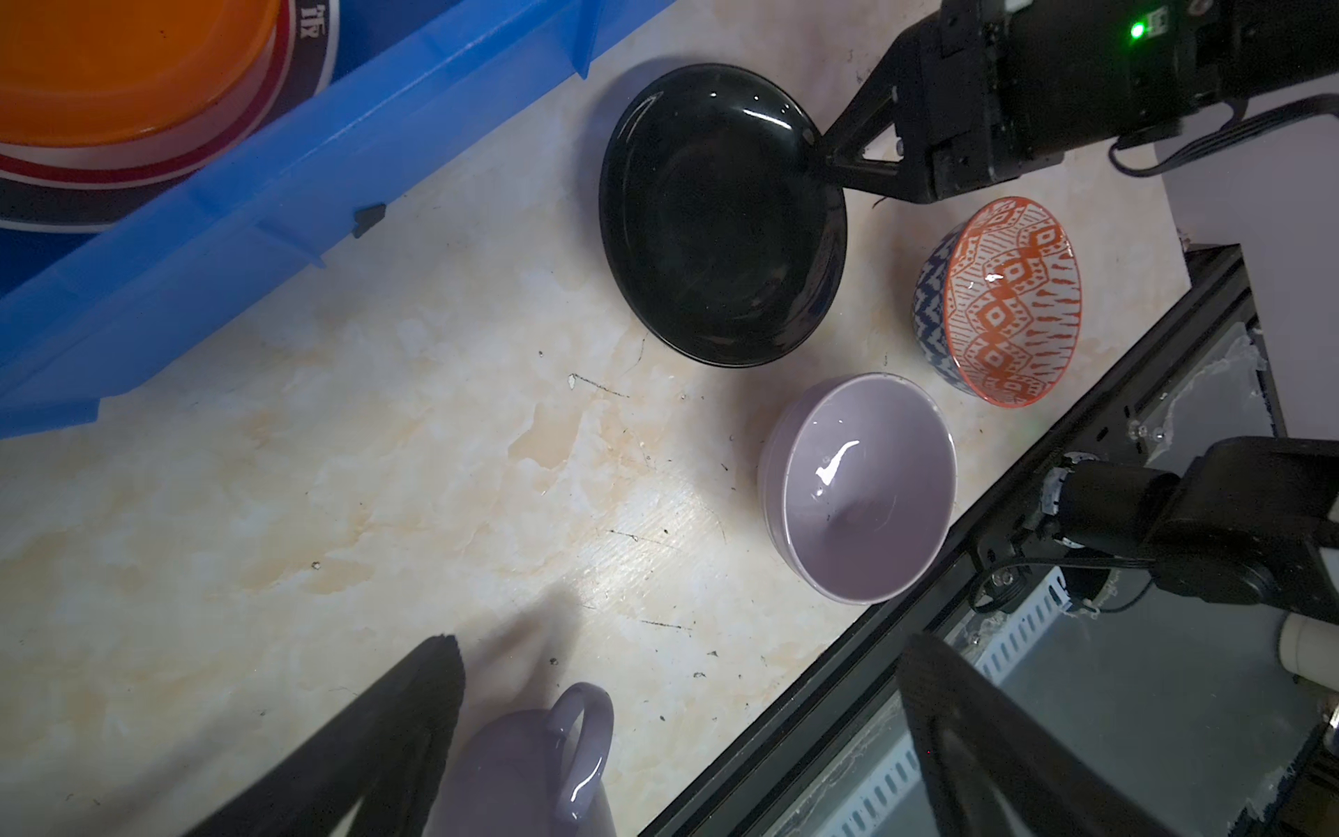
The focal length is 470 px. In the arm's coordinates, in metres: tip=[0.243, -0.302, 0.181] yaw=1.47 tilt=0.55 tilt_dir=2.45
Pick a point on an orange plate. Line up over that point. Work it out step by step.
Orange plate: at (123, 65)
Where the gripper would land: (570, 496)
Gap right in the image ≈ -0.160 m
Gap up in the image ≈ 0.163 m
Image right, in the arm's axes = (cos(yaw), sin(yaw)) = (cos(1.47), sin(1.47)) = (0.101, 0.995)
Image up, in the arm's axes = (-sin(yaw), cos(yaw)) = (-0.995, 0.101)
Move = gap right · image right + gap up · image up = -0.160 · (0.101, 0.995) + 0.163 · (-0.995, 0.101) = (-0.178, -0.143) m
New position = tip + move = (0.243, -0.302) + (-0.178, -0.143) = (0.065, -0.445) m
Distance to move = √((-0.178)² + (-0.143)²) = 0.228 m
Lined up before moving (within 0.02 m)? 0.228 ≥ 0.02, so no
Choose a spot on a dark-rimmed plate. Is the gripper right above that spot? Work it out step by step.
Dark-rimmed plate: at (311, 51)
Where the gripper would land: (570, 496)
Gap right in the image ≈ -0.105 m
Gap up in the image ≈ 0.180 m
Image right, in the arm's axes = (cos(yaw), sin(yaw)) = (cos(1.47), sin(1.47)) = (0.101, 0.995)
Image up, in the arm's axes = (-sin(yaw), cos(yaw)) = (-0.995, 0.101)
Move = gap right · image right + gap up · image up = -0.105 · (0.101, 0.995) + 0.180 · (-0.995, 0.101) = (-0.190, -0.086) m
New position = tip + move = (0.243, -0.302) + (-0.190, -0.086) = (0.053, -0.388) m
Distance to move = √((-0.190)² + (-0.086)²) = 0.209 m
Lined up (within 0.02 m)? 0.209 ≥ 0.02, so no
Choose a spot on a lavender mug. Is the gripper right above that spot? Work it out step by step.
Lavender mug: at (535, 761)
Where the gripper would land: (570, 496)
Gap right in the image ≈ -0.021 m
Gap up in the image ≈ -0.107 m
Image right, in the arm's axes = (cos(yaw), sin(yaw)) = (cos(1.47), sin(1.47)) = (0.101, 0.995)
Image up, in the arm's axes = (-sin(yaw), cos(yaw)) = (-0.995, 0.101)
Move = gap right · image right + gap up · image up = -0.021 · (0.101, 0.995) + (-0.107) · (-0.995, 0.101) = (0.104, -0.032) m
New position = tip + move = (0.243, -0.302) + (0.104, -0.032) = (0.347, -0.334) m
Distance to move = √(0.104² + (-0.032)²) = 0.109 m
Lined up (within 0.02 m)? 0.109 ≥ 0.02, so no
